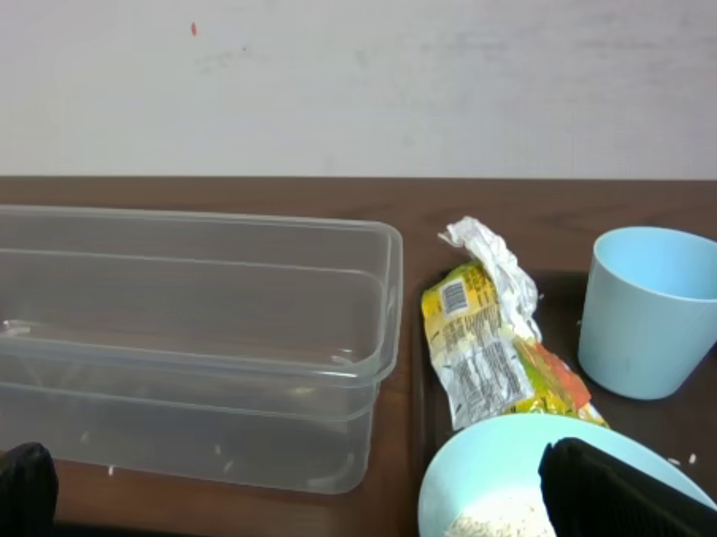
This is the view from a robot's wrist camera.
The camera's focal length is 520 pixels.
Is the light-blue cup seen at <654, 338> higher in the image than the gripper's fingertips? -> Yes.
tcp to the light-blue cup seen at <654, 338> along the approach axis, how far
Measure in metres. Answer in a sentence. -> For the fingertips to be even with the light-blue cup seen at <654, 338>, the arm must advance 0.162 meters.
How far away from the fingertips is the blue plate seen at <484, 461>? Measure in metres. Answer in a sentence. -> Distance from the claw tips to the blue plate is estimated at 0.179 meters.
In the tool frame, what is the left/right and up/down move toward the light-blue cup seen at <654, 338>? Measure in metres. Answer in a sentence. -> Aligning the claw with the light-blue cup seen at <654, 338> in the gripper's frame takes 0.189 meters right and 0.073 meters down.
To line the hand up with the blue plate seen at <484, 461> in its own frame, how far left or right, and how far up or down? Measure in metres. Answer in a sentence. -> The sideways and vertical offset from the gripper's axis to the blue plate seen at <484, 461> is 0.088 meters right and 0.110 meters down.
